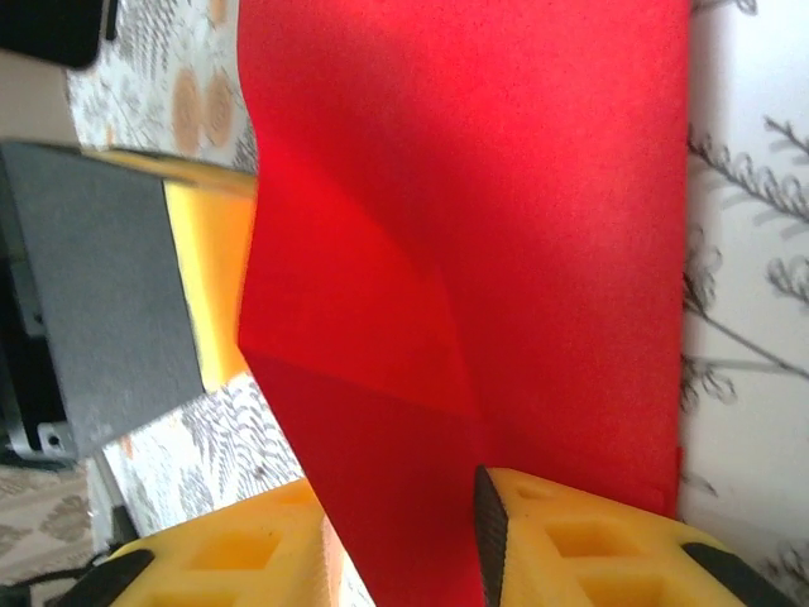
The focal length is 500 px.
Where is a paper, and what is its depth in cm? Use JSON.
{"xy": [506, 190], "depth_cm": 8.4}
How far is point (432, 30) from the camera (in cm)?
8.8
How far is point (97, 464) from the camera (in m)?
0.55
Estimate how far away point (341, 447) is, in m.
0.08
